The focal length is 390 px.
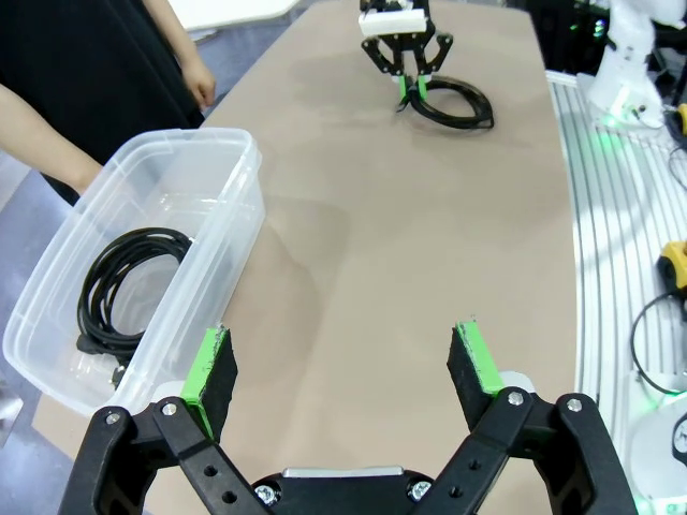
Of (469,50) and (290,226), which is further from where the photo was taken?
(469,50)

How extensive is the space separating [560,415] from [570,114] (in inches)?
35.98

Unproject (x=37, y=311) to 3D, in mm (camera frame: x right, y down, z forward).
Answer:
(-339, 53, 337)

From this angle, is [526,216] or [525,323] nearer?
[525,323]

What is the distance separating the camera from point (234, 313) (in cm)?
41.5

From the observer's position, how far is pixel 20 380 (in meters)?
1.405

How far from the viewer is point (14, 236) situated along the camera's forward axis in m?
1.965

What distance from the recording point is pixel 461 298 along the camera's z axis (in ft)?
1.286

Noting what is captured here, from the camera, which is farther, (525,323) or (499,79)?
(499,79)

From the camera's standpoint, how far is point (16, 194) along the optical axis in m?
2.235

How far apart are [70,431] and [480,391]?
469mm

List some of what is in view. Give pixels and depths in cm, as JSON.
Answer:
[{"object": "bin", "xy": [232, 182], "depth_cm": 36.4}]

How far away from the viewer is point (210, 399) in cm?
11.0

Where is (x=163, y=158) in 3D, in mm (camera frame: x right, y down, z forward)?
(-234, -138, 461)

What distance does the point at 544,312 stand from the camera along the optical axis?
1.209 ft

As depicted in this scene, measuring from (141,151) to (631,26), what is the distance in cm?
96.0

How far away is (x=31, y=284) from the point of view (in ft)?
1.097

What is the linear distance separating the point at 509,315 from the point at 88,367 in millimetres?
477
